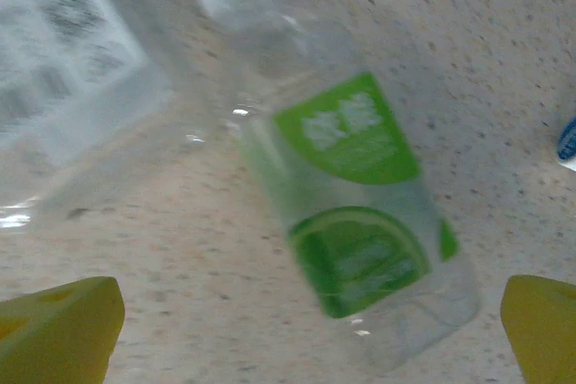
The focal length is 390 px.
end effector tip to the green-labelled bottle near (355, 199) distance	1.7in.
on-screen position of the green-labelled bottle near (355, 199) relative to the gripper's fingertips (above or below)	Above.
